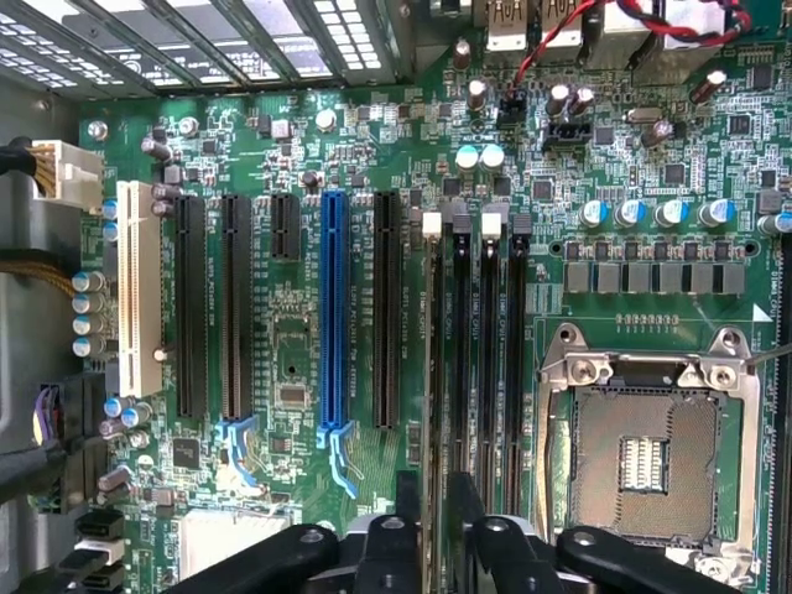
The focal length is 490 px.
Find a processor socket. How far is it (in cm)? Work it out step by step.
Location: (644, 462)
Endpoints: (537, 449), (756, 456)
Apparent size = √((756 − 537)² + (456 − 449)²) = 219 px
Actual size ≈ 7.7 cm
Depth = focal length × actual size / apparent size = 490 × 7.7 / 219 = 17.2 cm
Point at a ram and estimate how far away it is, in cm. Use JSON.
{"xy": [433, 370], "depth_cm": 18.7}
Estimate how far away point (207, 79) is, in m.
0.188
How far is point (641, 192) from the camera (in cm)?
17.6
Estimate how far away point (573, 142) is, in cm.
17.2
